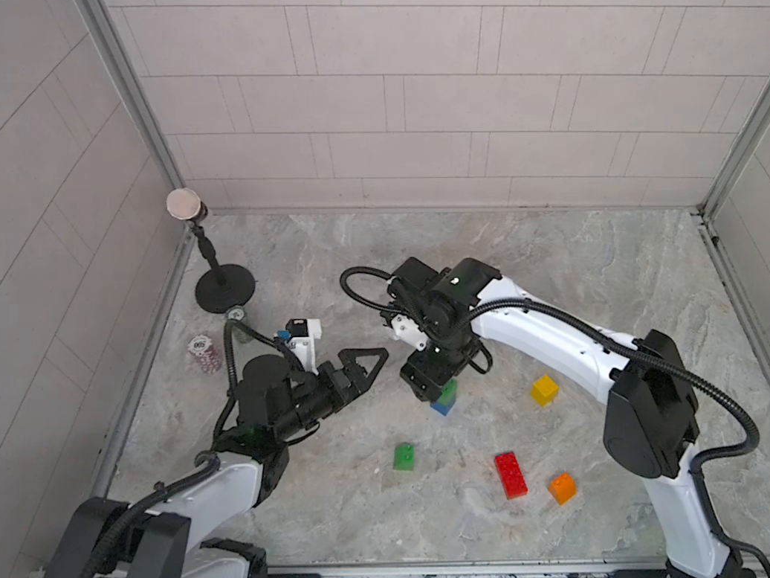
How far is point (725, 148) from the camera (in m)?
1.123
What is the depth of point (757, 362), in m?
0.977
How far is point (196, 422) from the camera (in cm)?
89.8
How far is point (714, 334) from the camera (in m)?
1.010
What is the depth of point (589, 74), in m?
1.002
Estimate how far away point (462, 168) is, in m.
1.164
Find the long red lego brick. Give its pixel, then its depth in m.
(508, 466), 0.842 m
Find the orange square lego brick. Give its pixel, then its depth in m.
(564, 488), 0.822 m
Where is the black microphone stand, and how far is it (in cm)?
(228, 289), 106.0 cm
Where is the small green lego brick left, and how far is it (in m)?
(403, 457), 0.846 m
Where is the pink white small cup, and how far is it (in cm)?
(210, 362), 93.4 cm
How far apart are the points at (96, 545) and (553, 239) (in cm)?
93.4
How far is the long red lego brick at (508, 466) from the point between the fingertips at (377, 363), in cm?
25.8
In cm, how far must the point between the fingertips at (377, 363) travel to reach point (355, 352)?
8.4
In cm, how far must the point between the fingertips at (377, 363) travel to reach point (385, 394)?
12.8
